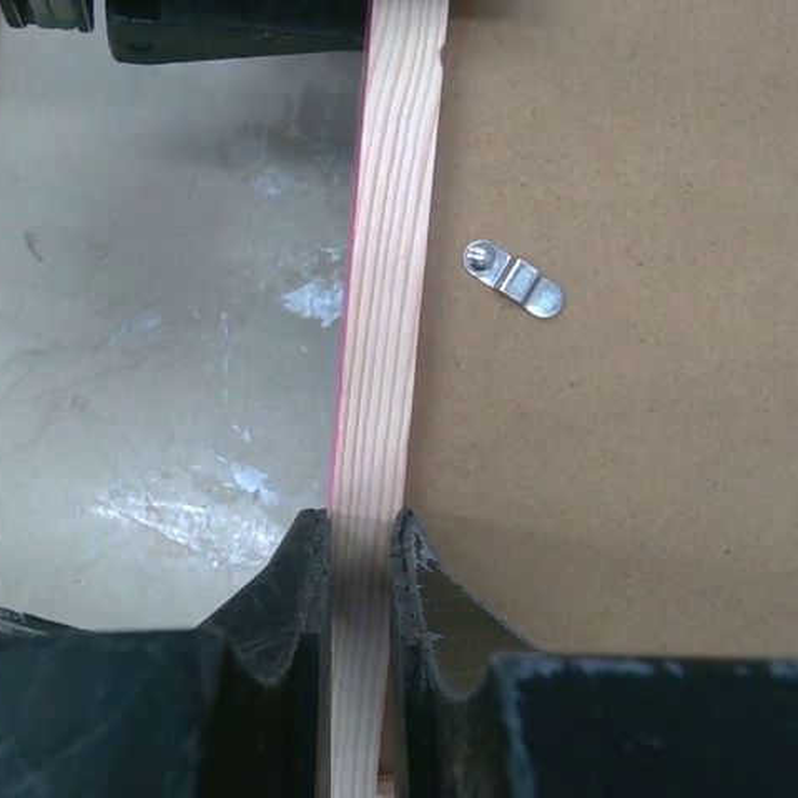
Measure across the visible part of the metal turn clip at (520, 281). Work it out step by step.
Real size ≈ 2.5 cm
Edge pixels: (468, 247), (561, 308)
Size in the image = √((561 − 468)² + (308 − 247)²) = 111 px
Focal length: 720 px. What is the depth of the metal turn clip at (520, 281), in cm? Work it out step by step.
Distance = focal length × real size ÷ size in the image = 720 × 2.5 ÷ 111 = 16.2 cm
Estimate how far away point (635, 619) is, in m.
0.170
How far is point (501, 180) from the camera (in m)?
0.156
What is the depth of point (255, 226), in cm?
25.1
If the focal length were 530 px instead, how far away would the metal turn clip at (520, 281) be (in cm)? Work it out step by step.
Distance = focal length × real size ÷ size in the image = 530 × 2.5 ÷ 111 = 11.9 cm
